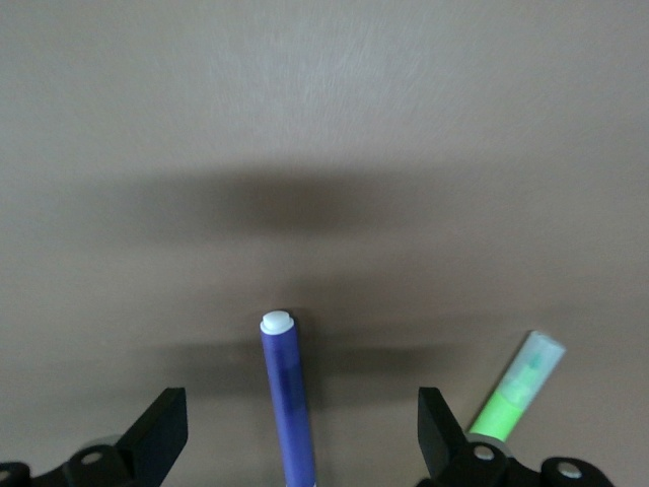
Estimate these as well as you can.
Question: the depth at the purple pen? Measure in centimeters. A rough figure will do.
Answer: 19 centimeters.

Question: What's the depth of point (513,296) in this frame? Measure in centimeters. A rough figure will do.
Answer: Its depth is about 18 centimeters.

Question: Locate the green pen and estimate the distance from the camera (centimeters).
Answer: (517,392), 19 centimeters

